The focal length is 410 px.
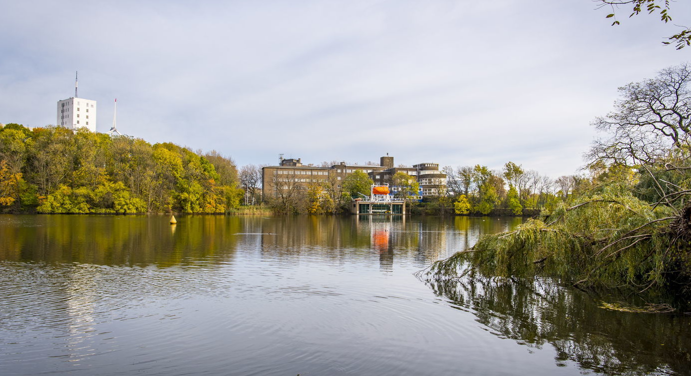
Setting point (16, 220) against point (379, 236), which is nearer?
point (379, 236)

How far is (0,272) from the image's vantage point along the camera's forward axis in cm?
1436

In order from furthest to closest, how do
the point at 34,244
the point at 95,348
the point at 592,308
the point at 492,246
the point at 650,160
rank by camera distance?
the point at 34,244, the point at 650,160, the point at 492,246, the point at 592,308, the point at 95,348

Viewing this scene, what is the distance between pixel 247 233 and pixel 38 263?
738 inches

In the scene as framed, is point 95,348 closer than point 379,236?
Yes

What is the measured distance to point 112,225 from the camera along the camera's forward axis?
39128mm

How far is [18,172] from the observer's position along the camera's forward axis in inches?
2346

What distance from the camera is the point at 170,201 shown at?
7200 centimetres

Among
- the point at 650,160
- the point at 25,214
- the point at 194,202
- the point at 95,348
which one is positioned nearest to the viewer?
the point at 95,348

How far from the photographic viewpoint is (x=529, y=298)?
12486mm

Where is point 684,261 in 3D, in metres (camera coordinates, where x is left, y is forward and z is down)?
(-8.30, 10.16, 1.79)

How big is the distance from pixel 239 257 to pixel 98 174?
55.0 metres

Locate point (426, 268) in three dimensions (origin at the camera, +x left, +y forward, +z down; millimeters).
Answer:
(-3256, 16704, 3247)

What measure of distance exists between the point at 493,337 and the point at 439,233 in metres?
30.7

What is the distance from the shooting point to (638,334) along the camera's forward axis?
912 centimetres

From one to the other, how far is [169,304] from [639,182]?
55.0ft

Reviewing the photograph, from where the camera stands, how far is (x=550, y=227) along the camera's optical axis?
1279 centimetres

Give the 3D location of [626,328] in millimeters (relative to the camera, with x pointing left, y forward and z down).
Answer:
(-6481, 9548, 3227)

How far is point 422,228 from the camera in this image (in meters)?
47.3

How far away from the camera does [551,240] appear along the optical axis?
1225 cm

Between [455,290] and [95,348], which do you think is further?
[455,290]

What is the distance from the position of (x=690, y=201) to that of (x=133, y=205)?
231ft

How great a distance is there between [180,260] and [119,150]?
186ft
